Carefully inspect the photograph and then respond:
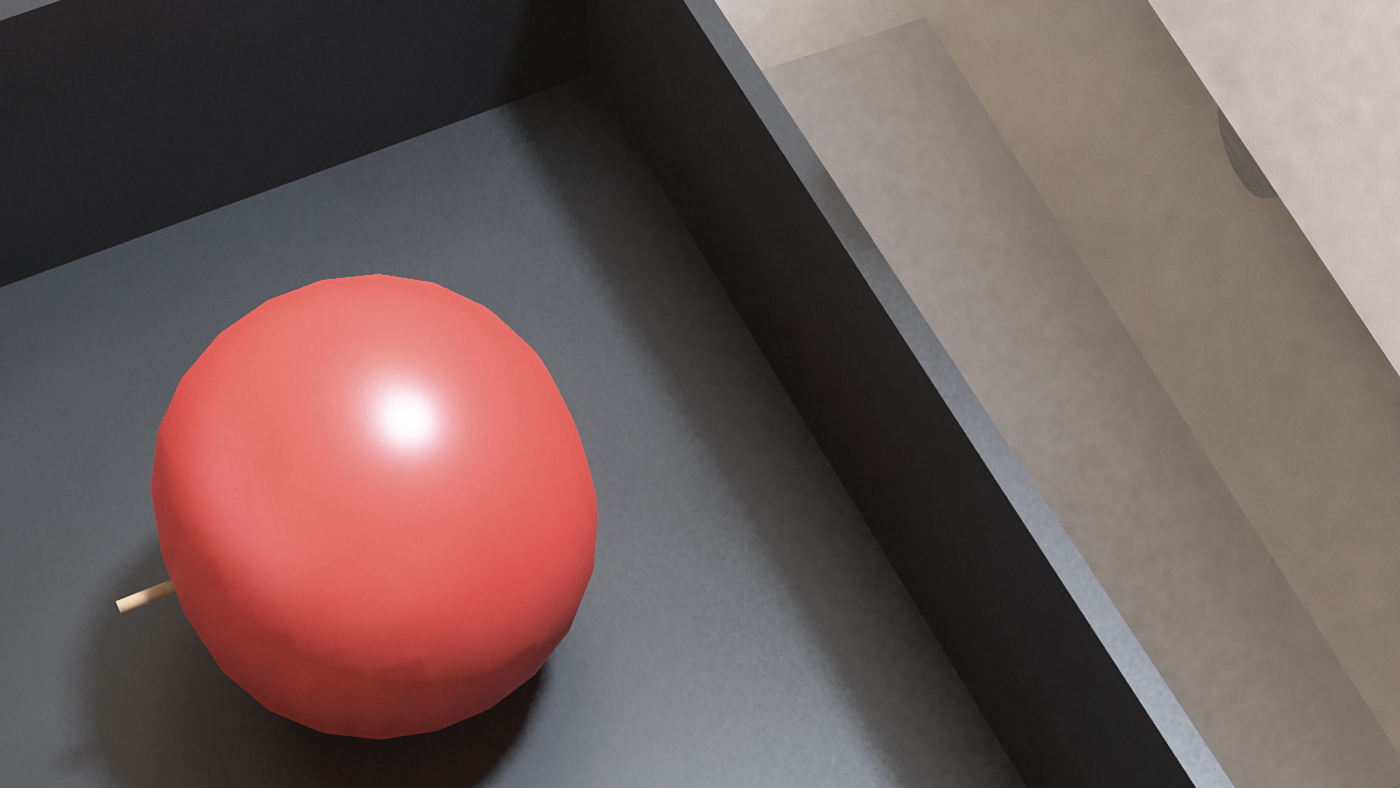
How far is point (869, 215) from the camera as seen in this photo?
0.562 metres

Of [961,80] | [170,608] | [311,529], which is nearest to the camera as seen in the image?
[311,529]

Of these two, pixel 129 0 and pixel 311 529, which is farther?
pixel 129 0

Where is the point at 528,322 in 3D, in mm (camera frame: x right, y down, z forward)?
(-35, -15, 545)

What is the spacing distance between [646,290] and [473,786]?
118 mm

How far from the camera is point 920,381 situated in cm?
45.0

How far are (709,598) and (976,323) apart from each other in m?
0.086

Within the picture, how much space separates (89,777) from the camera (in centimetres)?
48.6

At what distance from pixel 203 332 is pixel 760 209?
4.90 inches

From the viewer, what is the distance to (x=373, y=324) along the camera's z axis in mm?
445

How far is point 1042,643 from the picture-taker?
442 millimetres

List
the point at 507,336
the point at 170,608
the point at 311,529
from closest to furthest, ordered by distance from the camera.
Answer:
1. the point at 311,529
2. the point at 507,336
3. the point at 170,608

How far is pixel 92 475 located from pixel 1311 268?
25.4 cm

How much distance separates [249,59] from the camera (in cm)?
53.6

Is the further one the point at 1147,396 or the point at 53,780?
the point at 1147,396

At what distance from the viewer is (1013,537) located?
17.14 inches

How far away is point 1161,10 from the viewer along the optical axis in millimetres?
438

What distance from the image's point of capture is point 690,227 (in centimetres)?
55.5

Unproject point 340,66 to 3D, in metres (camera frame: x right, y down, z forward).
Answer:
(-0.075, -0.068, 0.549)

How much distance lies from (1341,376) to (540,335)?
0.537 feet

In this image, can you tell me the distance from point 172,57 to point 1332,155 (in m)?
0.242

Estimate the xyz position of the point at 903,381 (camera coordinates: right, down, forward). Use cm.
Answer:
(3.5, -0.2, 45.9)

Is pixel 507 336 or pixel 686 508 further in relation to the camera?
pixel 686 508
